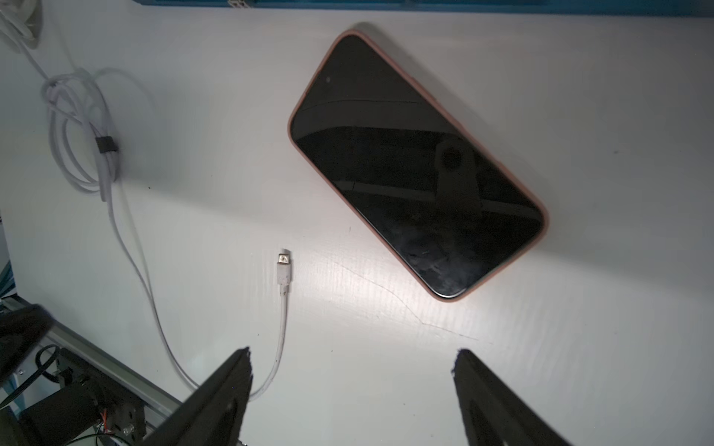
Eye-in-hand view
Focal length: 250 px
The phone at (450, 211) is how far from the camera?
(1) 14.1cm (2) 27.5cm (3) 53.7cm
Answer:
1
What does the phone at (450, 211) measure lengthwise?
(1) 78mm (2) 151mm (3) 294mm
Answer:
2
